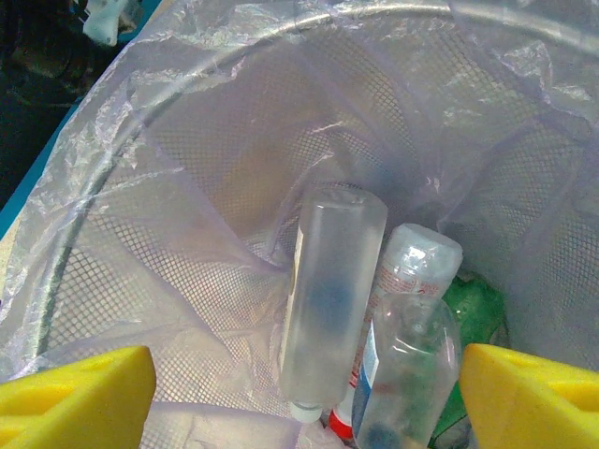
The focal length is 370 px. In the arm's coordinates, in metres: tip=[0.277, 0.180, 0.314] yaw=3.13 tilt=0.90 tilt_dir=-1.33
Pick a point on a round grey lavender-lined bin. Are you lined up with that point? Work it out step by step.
Round grey lavender-lined bin: pixel (188, 141)
Spot straight below the gripper: (377, 374)
Gap right in the picture ≈ -0.078 m
Gap up in the picture ≈ 0.116 m
Picture right, in the arm's axes = (cos(yaw), sin(yaw)) = (cos(3.13), sin(3.13)) = (-1.000, 0.012)
Picture up, in the arm's axes = (-sin(yaw), cos(yaw)) = (-0.012, -1.000)
Move = gap right * picture right + gap up * picture up = -0.078 * (-1.000, 0.012) + 0.116 * (-0.012, -1.000) = (0.077, -0.117) m
New position = tip + move = (0.277, 0.180) + (0.077, -0.117) = (0.354, 0.063) m
Distance to move = sqrt(0.077^2 + (-0.117)^2) = 0.140 m
Lined up (within 0.02 m)? 0.140 >= 0.02, so no
